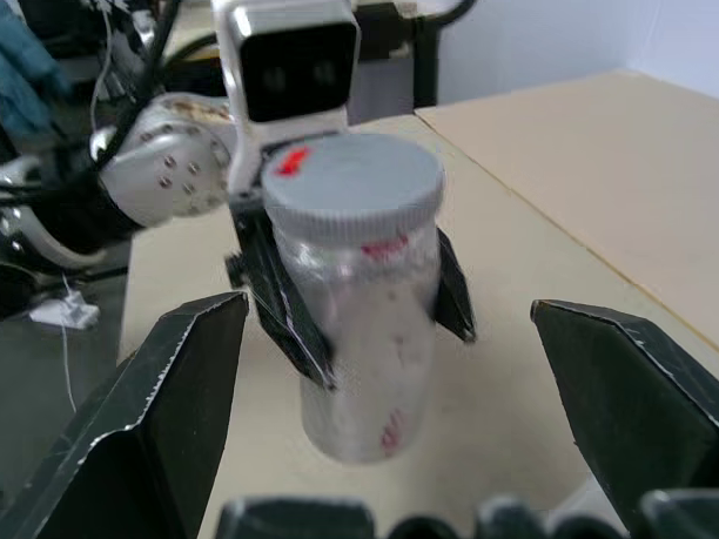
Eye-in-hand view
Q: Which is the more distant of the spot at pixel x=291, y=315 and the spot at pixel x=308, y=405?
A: the spot at pixel x=308, y=405
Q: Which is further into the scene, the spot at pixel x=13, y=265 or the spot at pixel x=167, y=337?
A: the spot at pixel x=13, y=265
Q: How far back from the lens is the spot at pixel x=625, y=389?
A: about 0.073 metres
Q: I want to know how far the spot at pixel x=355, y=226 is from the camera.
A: about 0.111 metres
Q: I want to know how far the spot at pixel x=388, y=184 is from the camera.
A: about 0.121 metres
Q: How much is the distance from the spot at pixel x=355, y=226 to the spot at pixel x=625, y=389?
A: about 0.065 metres
